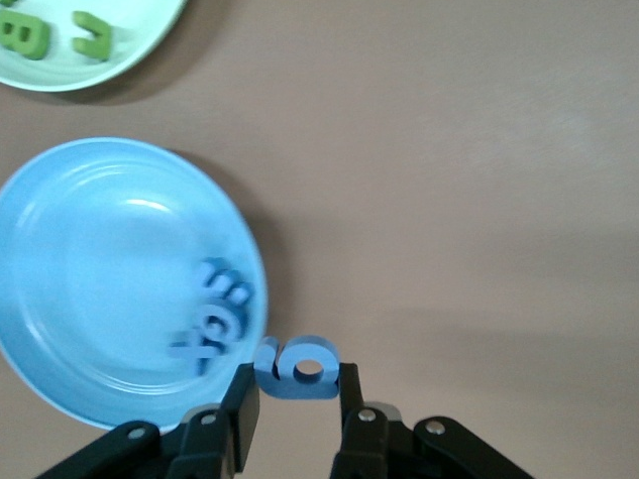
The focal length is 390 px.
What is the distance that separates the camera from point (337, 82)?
0.24 metres

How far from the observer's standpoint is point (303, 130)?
248 millimetres

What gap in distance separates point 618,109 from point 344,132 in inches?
6.29

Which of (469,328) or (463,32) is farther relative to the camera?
(469,328)

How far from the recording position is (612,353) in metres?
0.24

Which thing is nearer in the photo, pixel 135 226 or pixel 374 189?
pixel 374 189

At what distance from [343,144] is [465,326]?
0.465 feet

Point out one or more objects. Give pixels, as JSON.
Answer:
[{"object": "blue letter", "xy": [297, 365]}]

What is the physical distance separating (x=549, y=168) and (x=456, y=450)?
196mm

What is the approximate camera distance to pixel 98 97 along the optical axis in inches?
10.33

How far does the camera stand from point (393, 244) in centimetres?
25.1

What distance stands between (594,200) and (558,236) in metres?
0.03

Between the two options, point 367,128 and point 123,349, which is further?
point 123,349

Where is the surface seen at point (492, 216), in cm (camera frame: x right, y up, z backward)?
(10.7, 1.4, -24.1)

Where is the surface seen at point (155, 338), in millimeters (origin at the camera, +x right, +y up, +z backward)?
(-117, -71, -280)

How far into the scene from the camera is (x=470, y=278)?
24.8 centimetres

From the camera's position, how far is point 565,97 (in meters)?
0.23

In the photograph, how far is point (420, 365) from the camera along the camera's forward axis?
0.26 metres
